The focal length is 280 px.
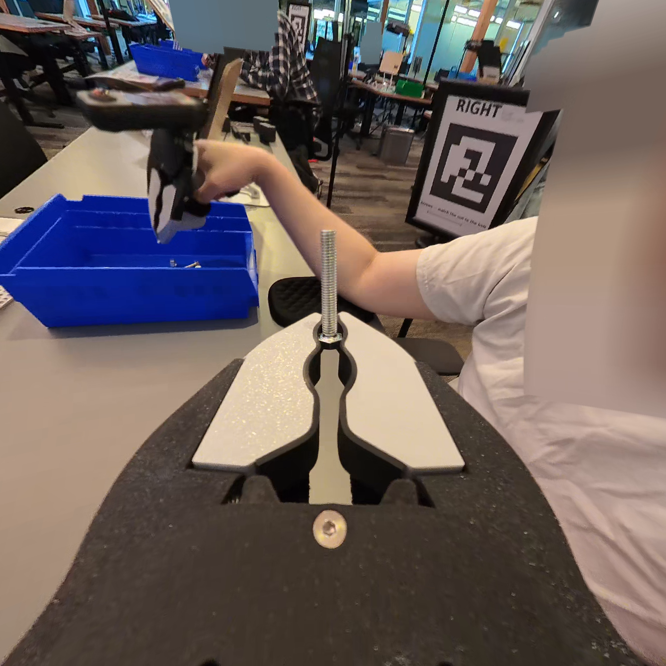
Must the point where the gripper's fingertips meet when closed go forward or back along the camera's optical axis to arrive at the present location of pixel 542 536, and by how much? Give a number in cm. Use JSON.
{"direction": "back", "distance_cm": 9.2}

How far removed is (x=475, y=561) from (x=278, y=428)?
4.7 cm

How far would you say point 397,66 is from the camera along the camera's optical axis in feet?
13.487

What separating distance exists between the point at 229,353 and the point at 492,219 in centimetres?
64.8

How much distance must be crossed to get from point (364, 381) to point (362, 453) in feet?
0.078

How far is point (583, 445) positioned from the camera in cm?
24.9

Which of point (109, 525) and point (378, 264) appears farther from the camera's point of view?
point (378, 264)

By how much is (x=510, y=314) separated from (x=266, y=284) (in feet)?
1.292

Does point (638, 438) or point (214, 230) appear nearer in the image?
point (638, 438)

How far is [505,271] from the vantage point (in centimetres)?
30.8

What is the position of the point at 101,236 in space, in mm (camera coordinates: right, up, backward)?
(-400, 167, -484)

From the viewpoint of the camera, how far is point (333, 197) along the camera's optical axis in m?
2.786

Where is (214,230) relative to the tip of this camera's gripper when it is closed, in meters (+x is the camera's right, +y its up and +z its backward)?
(-0.221, 0.185, -0.380)

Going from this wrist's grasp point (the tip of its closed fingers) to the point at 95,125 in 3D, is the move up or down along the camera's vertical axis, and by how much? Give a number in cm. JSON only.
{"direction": "up", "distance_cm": 20.1}

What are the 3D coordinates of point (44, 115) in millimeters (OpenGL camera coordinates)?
(-3348, 2524, -3240)

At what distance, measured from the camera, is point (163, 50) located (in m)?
1.380

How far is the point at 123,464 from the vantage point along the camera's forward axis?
281 millimetres

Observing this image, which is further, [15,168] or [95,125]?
[15,168]

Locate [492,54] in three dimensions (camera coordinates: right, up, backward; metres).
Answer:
(1.441, 2.517, -2.527)

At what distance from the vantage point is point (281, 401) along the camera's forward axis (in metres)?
0.080

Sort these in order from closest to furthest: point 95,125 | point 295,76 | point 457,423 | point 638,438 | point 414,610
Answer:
point 414,610
point 457,423
point 638,438
point 95,125
point 295,76

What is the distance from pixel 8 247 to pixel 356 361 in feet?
1.585

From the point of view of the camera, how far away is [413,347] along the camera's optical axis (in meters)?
0.608

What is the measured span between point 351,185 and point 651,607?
3.420 metres

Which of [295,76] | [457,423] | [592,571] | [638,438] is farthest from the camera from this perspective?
[295,76]

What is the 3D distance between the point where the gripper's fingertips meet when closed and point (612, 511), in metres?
0.293

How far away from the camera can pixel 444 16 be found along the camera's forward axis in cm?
451.5
